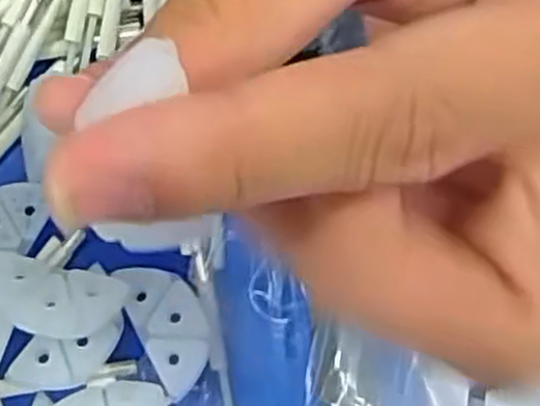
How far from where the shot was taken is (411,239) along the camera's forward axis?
0.419 feet

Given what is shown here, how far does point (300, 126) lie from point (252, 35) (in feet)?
0.081

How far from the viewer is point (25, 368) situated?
0.219m

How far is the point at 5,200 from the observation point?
0.747ft

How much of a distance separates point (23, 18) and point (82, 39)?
1.8 cm

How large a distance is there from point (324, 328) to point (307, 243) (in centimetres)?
8.5

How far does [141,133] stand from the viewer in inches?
3.84

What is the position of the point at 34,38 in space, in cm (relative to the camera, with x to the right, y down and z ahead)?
(-6.9, -4.8, 22.7)

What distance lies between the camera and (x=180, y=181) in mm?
99

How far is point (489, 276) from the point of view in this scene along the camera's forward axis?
0.124 m

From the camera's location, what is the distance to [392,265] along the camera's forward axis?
0.410 feet

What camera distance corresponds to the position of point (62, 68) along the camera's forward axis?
0.770 ft

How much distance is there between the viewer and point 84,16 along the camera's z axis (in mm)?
233

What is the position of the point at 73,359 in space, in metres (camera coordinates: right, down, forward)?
(-0.055, 0.043, 0.220)

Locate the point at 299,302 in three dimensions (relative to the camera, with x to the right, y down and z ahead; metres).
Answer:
(0.006, 0.025, 0.213)
